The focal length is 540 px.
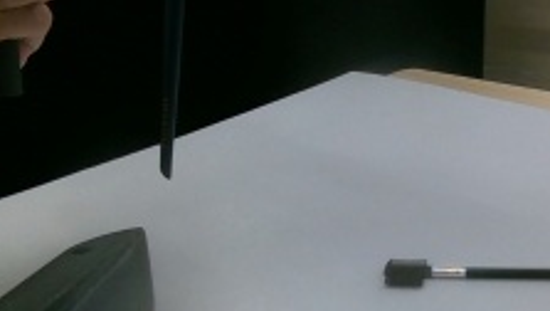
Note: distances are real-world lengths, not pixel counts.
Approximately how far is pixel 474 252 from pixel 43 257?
32.2cm

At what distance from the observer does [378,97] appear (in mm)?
623

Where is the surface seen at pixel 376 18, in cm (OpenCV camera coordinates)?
(23.5, -31.1, 123.8)

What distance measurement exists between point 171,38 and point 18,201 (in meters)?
0.39

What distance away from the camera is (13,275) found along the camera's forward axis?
1.383ft

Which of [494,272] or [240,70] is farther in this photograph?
[240,70]

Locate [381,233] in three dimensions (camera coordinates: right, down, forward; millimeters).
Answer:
(74, 54, 363)

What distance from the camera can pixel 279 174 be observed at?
0.48 m

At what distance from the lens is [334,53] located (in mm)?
1186

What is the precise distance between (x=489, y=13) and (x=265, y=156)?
145.7 cm

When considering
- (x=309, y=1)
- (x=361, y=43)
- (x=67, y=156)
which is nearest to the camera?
(x=67, y=156)

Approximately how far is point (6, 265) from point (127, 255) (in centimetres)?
40.4

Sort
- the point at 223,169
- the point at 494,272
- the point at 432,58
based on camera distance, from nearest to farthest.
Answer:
the point at 494,272 → the point at 223,169 → the point at 432,58

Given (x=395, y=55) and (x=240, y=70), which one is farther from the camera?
(x=395, y=55)

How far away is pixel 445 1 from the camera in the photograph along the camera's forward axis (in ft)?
4.45

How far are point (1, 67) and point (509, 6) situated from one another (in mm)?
1672

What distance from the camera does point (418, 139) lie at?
49.1 cm

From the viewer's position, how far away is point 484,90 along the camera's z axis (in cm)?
64.0

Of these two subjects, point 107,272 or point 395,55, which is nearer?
point 107,272

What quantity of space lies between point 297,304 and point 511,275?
127mm

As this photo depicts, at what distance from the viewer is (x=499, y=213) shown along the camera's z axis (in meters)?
0.35

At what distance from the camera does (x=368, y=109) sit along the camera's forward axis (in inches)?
23.22

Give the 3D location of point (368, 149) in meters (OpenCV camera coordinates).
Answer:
(0.088, -0.006, 0.494)
